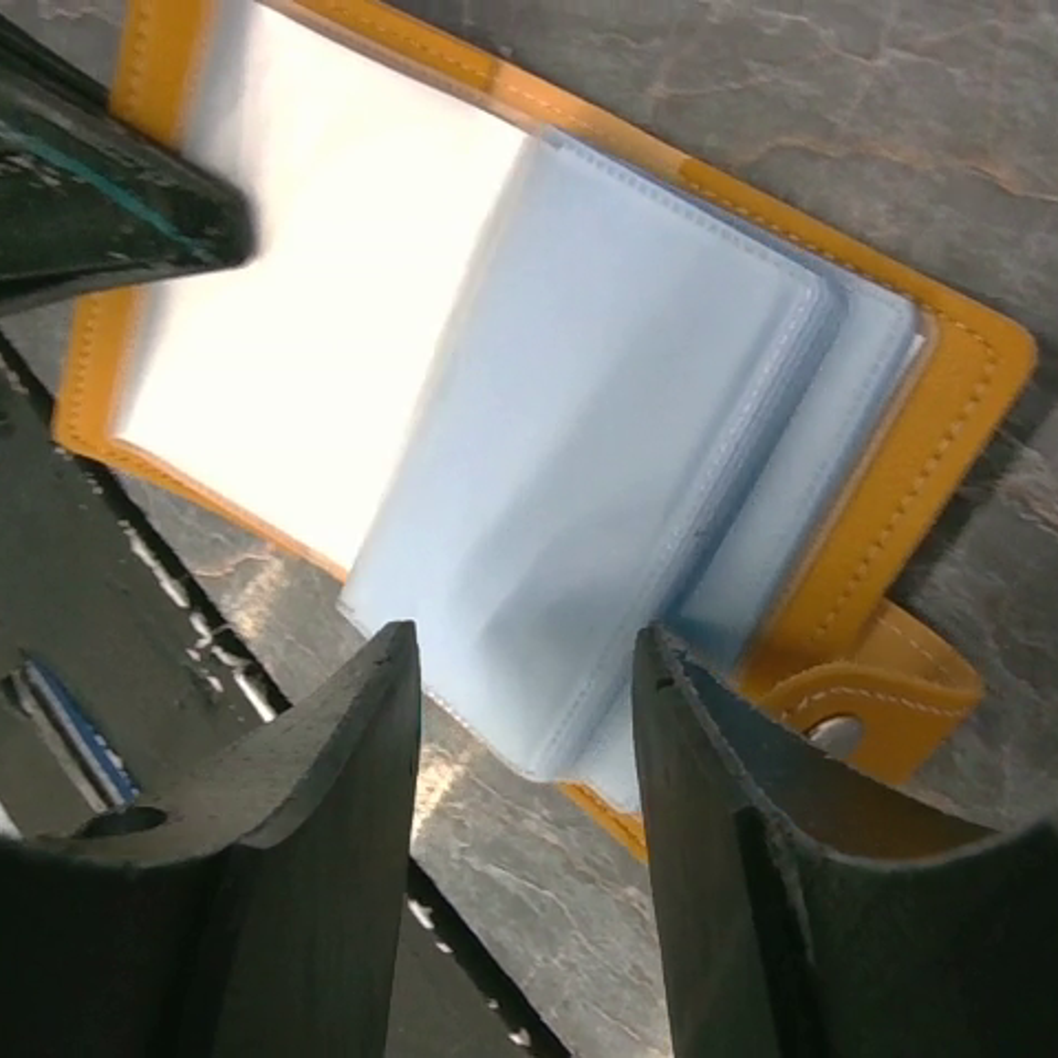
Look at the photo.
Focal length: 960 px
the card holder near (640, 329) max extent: 9cm
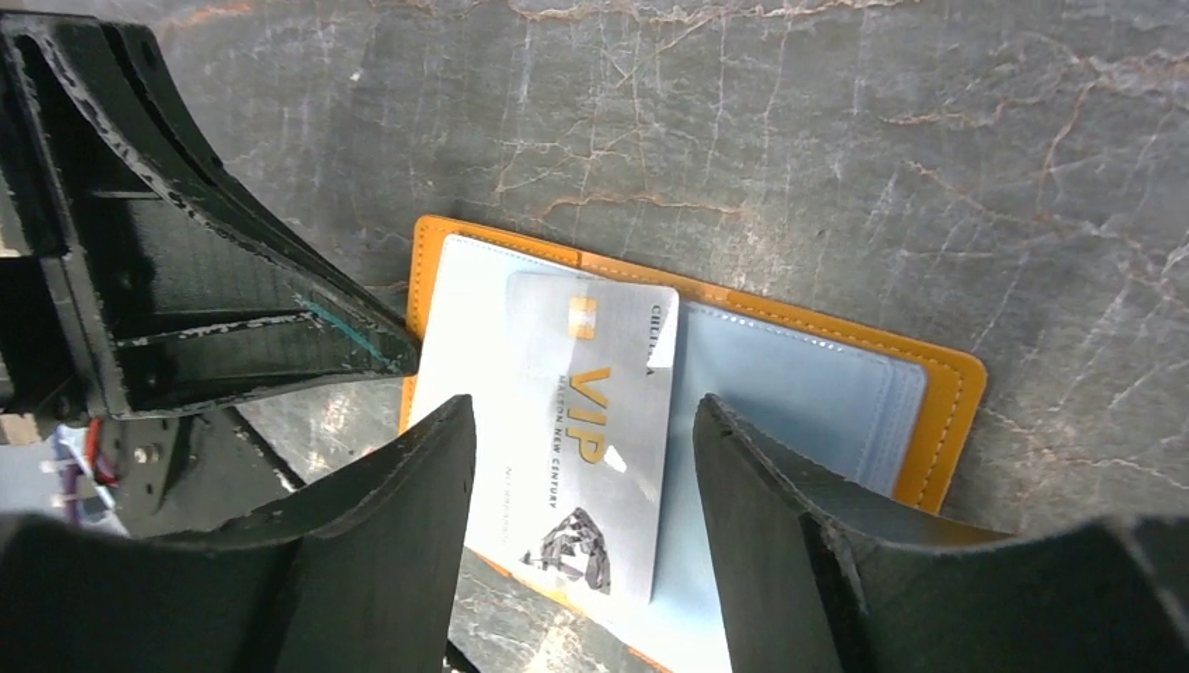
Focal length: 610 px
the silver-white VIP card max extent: 9cm
